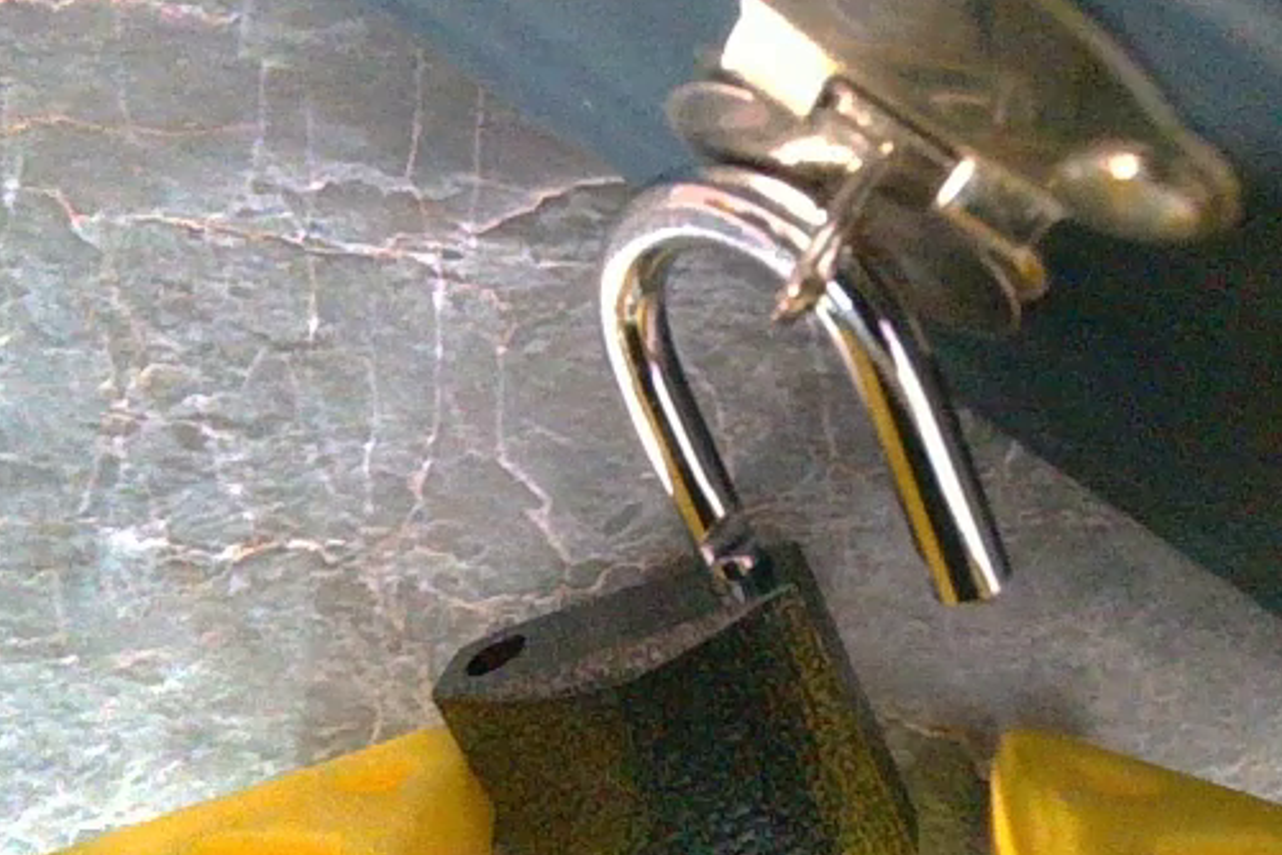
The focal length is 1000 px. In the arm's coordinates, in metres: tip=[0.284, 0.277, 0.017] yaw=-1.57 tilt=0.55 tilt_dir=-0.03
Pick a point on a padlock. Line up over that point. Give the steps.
Padlock: pixel (674, 746)
Where the gripper would land: (748, 780)
Error right in the picture ≈ -0.006 m
Error up in the picture ≈ 0.008 m
Picture right, in the arm's axes = (cos(yaw), sin(yaw)) = (cos(-1.57), sin(-1.57)) = (0.001, -1.000)
Picture up, in the arm's axes = (-sin(yaw), cos(yaw)) = (1.000, 0.001)
Move = error right * picture right + error up * picture up = -0.006 * (0.001, -1.000) + 0.008 * (1.000, 0.001) = (0.008, 0.006) m
Goal = tip + move = (0.284, 0.277) + (0.008, 0.006) = (0.292, 0.283) m
Distance to move = sqrt(0.008^2 + 0.006^2) = 0.010 m
Lined up to begin with (within 0.02 m)? 0.010 < 0.02, so yes
